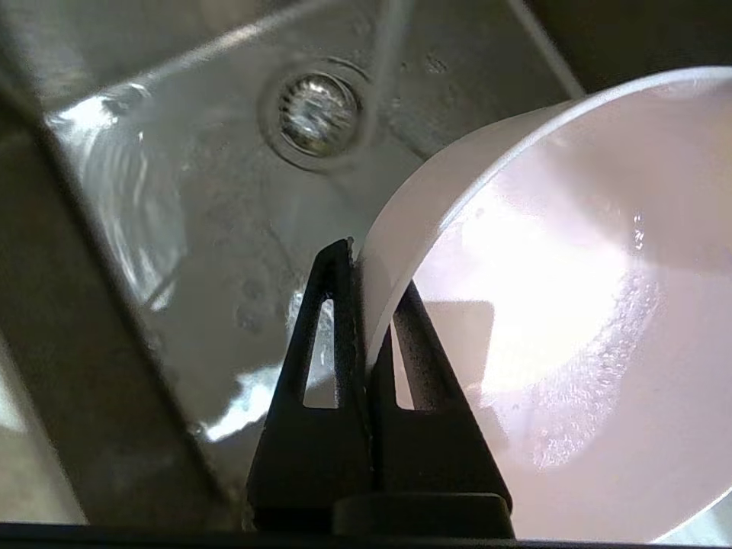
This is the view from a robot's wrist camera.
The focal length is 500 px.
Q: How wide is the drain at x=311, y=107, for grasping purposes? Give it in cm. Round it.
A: 10
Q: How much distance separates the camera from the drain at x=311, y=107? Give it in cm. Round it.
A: 47
